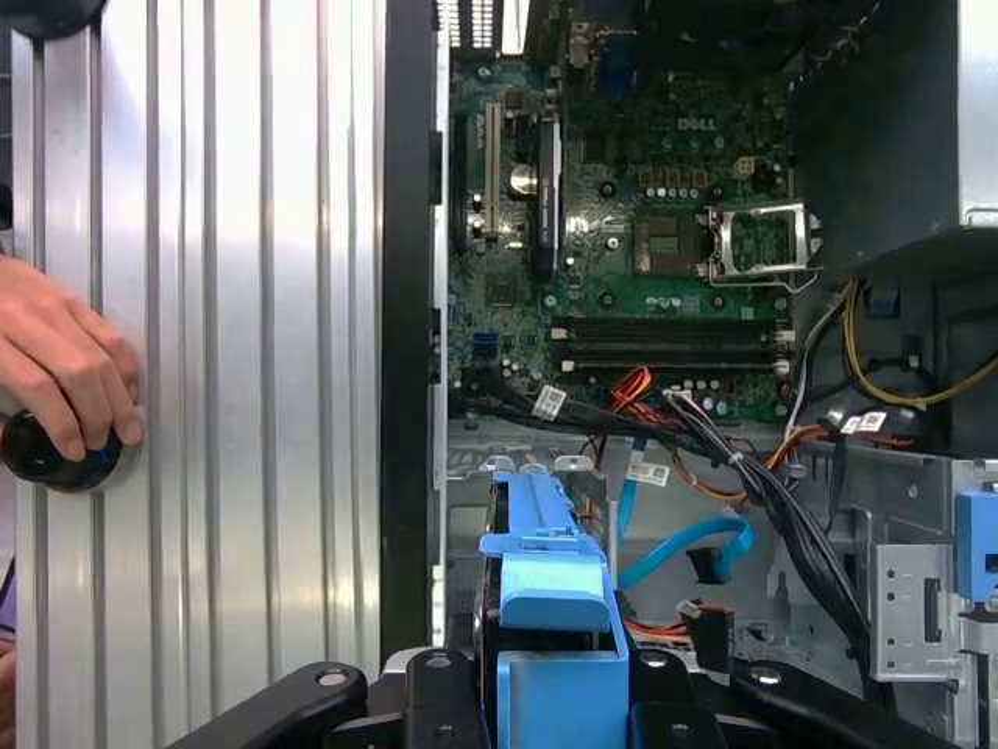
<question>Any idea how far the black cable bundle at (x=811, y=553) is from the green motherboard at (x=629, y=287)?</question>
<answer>~0.195 m.</answer>
